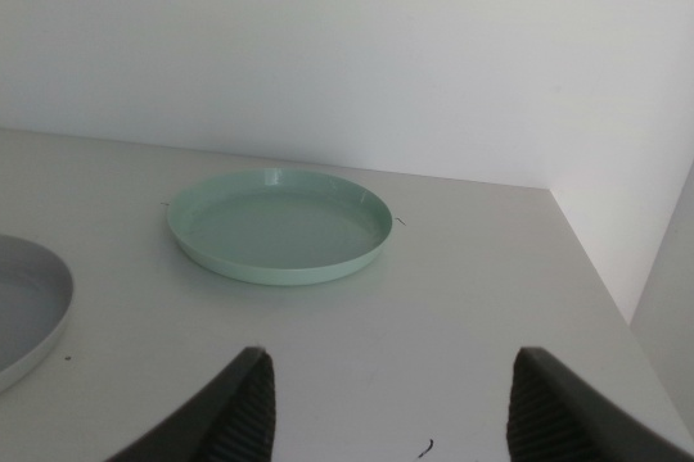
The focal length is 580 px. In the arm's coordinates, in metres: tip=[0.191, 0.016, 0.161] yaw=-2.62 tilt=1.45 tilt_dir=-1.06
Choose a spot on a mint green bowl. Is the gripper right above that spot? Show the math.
Mint green bowl: pixel (280, 227)
Going straight down, the gripper lands: below the image
Offset right in the image ≈ -0.068 m
Offset up in the image ≈ 0.352 m
Image right, in the arm's axes = (cos(yaw), sin(yaw)) = (cos(-2.62), sin(-2.62)) = (-0.867, -0.498)
Image up, in the arm's axes = (-sin(yaw), cos(yaw)) = (0.498, -0.867)
Move = offset right · image right + offset up · image up = -0.068 · (-0.867, -0.498) + 0.352 · (0.498, -0.867) = (0.234, -0.271) m
New position = tip + move = (0.191, 0.016) + (0.234, -0.271) = (0.425, -0.255) m
Length of the move = √(0.234² + (-0.271)²) = 0.358 m
Lined up (within 0.02 m)? 0.358 ≥ 0.02, so no
